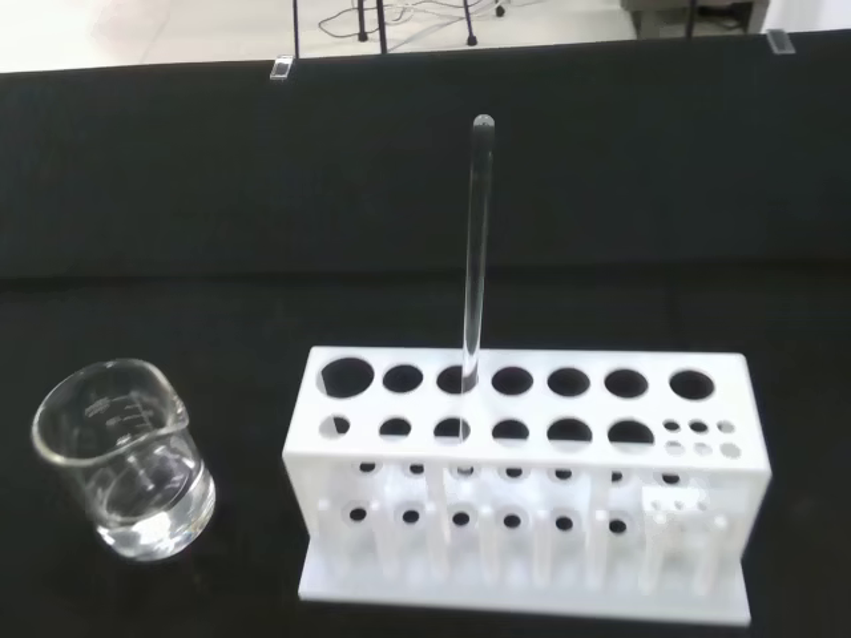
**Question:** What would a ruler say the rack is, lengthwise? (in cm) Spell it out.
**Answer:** twenty-three centimetres

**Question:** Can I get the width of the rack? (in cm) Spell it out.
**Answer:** fourteen centimetres

